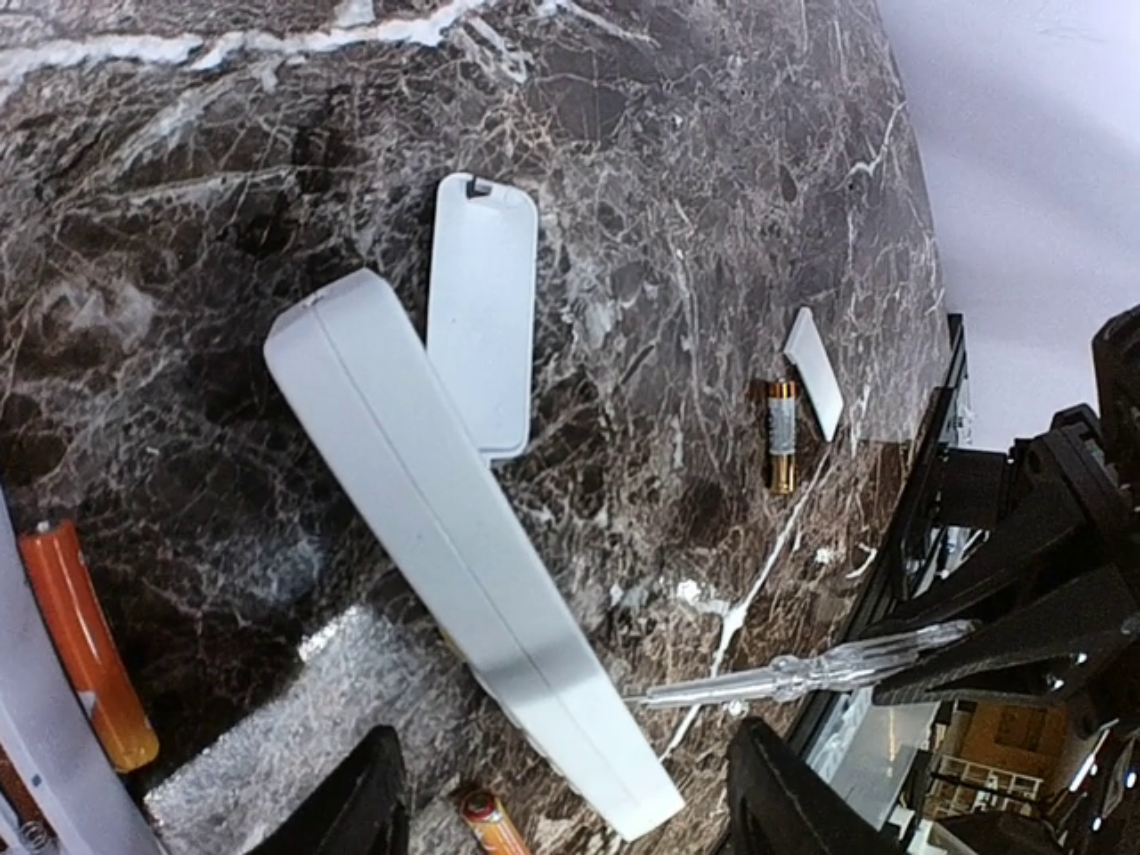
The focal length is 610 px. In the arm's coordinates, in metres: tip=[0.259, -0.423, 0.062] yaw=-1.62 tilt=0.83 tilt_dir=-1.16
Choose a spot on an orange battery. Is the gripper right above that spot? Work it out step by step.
Orange battery: at (54, 560)
Going straight down, the gripper lands at: (510, 720)
Offset right in the picture: about -0.070 m
Offset up in the picture: about 0.038 m
Picture right, in the arm's axes = (cos(yaw), sin(yaw)) = (cos(-1.62), sin(-1.62)) = (-0.049, -0.999)
Picture up, in the arm's axes = (-sin(yaw), cos(yaw)) = (0.999, -0.049)
Move = offset right * picture right + offset up * picture up = -0.070 * (-0.049, -0.999) + 0.038 * (0.999, -0.049) = (0.041, 0.068) m
Target = tip + move = (0.259, -0.423) + (0.041, 0.068) = (0.300, -0.355) m
Length of the move = sqrt(0.041^2 + 0.068^2) = 0.079 m
Lined up (within 0.02 m)? 0.079 >= 0.02, so no
